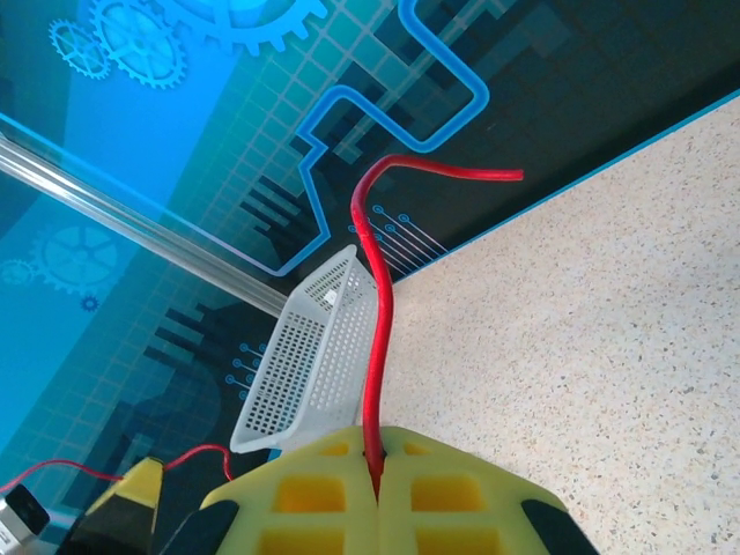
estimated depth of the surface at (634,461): 33.1 cm
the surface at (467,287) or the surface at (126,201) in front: the surface at (467,287)
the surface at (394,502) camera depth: 6.3 cm
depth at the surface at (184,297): 92.4 cm
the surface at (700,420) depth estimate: 30.9 cm
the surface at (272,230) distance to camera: 83.5 cm
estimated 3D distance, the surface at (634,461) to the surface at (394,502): 34.4 cm
